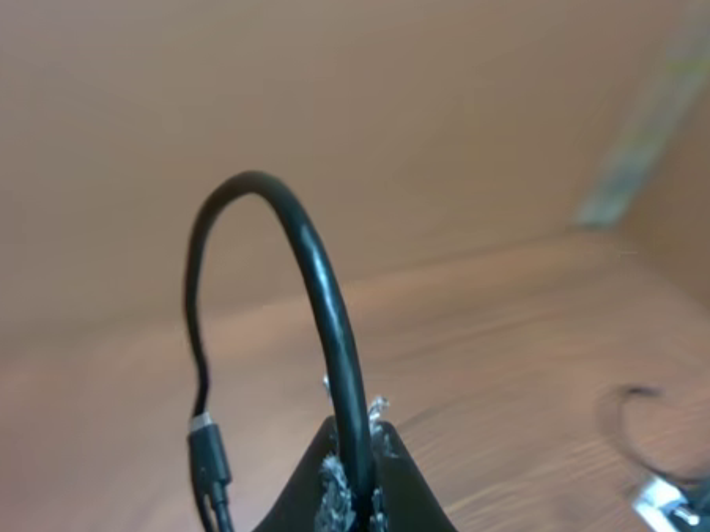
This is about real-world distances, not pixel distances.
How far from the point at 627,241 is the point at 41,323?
101.6cm

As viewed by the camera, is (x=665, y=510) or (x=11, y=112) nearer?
(x=665, y=510)

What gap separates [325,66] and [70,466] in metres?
0.53

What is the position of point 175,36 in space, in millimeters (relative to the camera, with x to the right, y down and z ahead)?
(-177, -226, 505)

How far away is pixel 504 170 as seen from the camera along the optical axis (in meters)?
0.87

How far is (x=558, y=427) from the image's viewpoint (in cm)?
69.2

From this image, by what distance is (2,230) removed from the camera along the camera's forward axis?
0.54 meters

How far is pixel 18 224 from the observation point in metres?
0.54

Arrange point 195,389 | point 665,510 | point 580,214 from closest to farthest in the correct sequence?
point 665,510
point 195,389
point 580,214

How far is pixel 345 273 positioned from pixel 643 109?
0.64 m

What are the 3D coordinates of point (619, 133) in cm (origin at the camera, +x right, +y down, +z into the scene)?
(50.9, -25.6, 96.6)

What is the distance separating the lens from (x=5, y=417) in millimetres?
592

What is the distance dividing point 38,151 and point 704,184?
985mm

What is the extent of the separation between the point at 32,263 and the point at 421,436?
50.2cm

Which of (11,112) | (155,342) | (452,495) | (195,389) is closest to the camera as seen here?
(11,112)

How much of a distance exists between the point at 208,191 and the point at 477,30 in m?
0.41

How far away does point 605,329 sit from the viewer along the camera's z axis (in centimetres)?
86.3

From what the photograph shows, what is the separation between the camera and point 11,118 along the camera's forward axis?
1.572ft

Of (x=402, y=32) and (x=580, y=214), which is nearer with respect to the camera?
(x=402, y=32)

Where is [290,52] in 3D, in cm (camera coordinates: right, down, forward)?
(-7.2, -23.8, 56.9)

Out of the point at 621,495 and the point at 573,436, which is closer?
the point at 621,495

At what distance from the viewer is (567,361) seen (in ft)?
2.60

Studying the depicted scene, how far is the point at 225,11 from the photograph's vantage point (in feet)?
1.68
